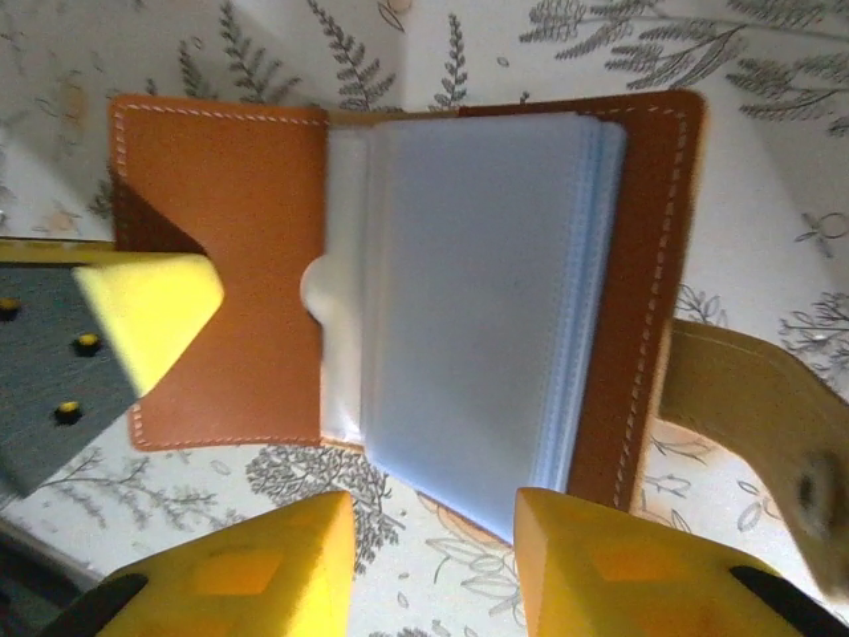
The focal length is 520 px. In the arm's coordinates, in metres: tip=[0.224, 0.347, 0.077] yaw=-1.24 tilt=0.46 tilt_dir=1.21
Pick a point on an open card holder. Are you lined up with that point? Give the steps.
Open card holder: pixel (227, 264)
Spot straight below the gripper: (479, 450)
Error right in the image ≈ -0.077 m
Error up in the image ≈ 0.043 m
Image right, in the arm's axes = (cos(yaw), sin(yaw)) = (cos(-1.24), sin(-1.24)) = (0.325, -0.946)
Image up, in the arm's axes = (-sin(yaw), cos(yaw)) = (0.946, 0.325)
Move = error right · image right + error up · image up = -0.077 · (0.325, -0.946) + 0.043 · (0.946, 0.325) = (0.016, 0.087) m
Target = tip + move = (0.224, 0.347) + (0.016, 0.087) = (0.240, 0.434) m
Distance to move = √(0.016² + 0.087²) = 0.088 m
Lined up (within 0.02 m)? 0.088 ≥ 0.02, so no
